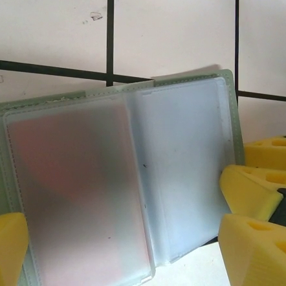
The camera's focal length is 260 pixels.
how far in front of the tool tip is the grey-green card holder located at column 108, row 175, along the approach
=> 3.3 cm
Lateral shift needed to align the end effector with the grey-green card holder located at column 108, row 175?
=> 0.7 cm left
